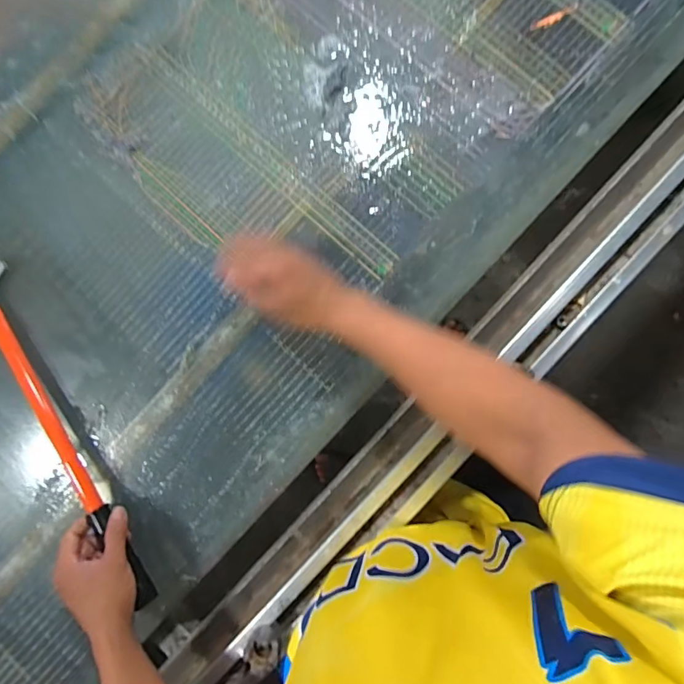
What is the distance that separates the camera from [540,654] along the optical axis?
22.0 cm

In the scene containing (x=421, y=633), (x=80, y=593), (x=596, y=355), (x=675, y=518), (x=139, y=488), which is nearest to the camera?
(x=675, y=518)

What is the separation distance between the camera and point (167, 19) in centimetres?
54.7

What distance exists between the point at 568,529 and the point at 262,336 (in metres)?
0.366

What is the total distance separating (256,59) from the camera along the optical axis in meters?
0.549

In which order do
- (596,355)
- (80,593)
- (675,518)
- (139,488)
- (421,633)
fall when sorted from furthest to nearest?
(596,355)
(139,488)
(80,593)
(421,633)
(675,518)

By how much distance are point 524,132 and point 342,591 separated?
0.543 meters

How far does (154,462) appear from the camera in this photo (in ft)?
1.722

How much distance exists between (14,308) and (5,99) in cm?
27.5

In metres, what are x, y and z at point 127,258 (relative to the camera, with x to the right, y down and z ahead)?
(-0.272, -0.106, 0.538)

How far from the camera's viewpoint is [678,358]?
55.70 inches

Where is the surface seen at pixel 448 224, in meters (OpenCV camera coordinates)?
(0.124, -0.142, 0.543)

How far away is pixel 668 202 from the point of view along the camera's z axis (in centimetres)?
54.0

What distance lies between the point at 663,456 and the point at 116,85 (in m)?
1.591

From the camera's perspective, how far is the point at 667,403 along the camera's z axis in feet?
4.634

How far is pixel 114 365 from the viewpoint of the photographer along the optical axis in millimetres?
535

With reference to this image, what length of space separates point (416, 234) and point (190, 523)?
17.38 inches

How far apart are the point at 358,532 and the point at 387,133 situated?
47.6 cm

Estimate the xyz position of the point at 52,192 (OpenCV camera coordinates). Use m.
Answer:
(-0.371, -0.191, 0.535)

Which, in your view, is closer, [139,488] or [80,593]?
[80,593]

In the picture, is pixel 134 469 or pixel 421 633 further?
pixel 134 469

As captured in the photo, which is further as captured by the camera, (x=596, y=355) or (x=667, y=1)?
(x=596, y=355)

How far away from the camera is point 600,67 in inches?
21.95
